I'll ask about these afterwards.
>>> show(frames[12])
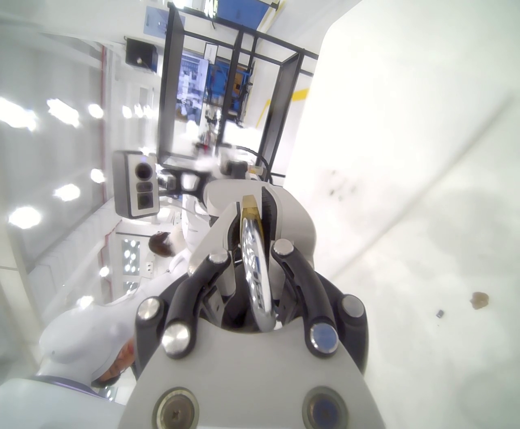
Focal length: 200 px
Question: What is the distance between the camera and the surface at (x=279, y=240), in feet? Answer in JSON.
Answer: {"result_ft": 0.3}

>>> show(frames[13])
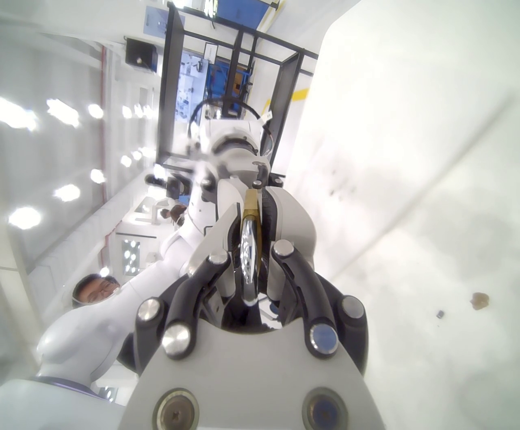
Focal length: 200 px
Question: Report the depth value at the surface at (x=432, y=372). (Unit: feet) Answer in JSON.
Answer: {"result_ft": 0.5}

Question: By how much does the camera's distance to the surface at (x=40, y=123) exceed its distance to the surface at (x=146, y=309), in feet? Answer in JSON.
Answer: {"result_ft": 8.5}

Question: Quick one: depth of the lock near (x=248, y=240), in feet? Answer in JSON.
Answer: {"result_ft": 0.3}

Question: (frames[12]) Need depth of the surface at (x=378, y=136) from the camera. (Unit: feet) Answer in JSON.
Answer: {"result_ft": 0.8}

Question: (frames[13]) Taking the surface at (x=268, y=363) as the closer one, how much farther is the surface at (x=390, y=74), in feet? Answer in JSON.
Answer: {"result_ft": 0.6}

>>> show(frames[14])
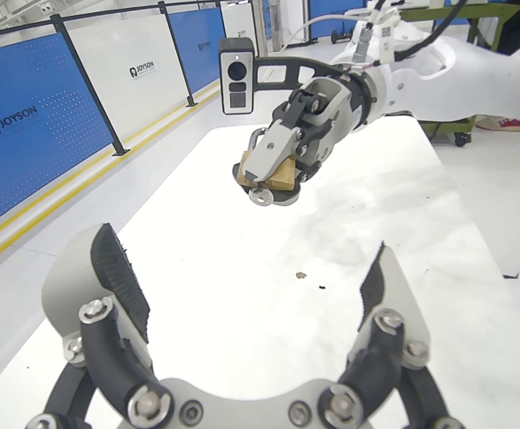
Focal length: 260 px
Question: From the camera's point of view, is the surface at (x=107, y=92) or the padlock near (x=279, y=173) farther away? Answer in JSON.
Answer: {"result": "surface at (x=107, y=92)"}

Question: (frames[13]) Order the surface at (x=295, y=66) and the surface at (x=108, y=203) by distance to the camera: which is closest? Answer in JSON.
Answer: {"result": "surface at (x=295, y=66)"}

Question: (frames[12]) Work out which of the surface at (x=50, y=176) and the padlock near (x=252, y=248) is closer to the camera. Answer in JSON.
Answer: {"result": "padlock near (x=252, y=248)"}

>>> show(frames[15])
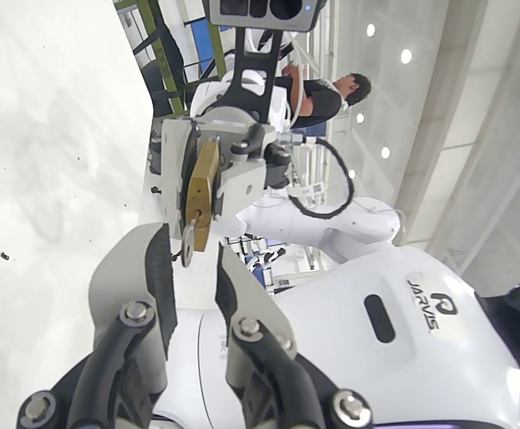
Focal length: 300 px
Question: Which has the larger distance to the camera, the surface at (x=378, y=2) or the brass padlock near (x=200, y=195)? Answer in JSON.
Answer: {"result": "surface at (x=378, y=2)"}

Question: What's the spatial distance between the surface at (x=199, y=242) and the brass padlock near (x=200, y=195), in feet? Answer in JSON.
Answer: {"result_ft": 0.1}

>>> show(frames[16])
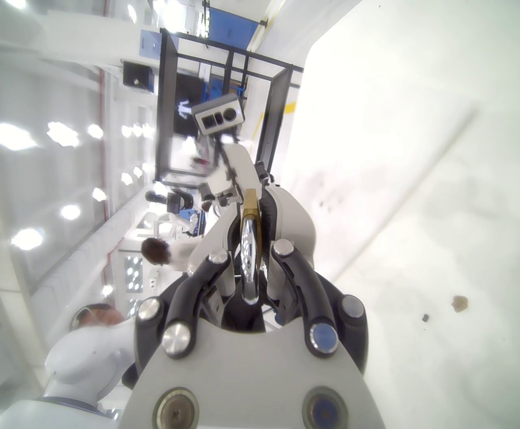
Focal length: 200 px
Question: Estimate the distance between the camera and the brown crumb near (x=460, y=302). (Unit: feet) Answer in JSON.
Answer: {"result_ft": 0.5}

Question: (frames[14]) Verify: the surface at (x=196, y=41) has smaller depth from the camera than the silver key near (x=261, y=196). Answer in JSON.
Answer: {"result": false}

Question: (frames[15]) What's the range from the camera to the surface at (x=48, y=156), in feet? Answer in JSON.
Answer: {"result_ft": 0.9}

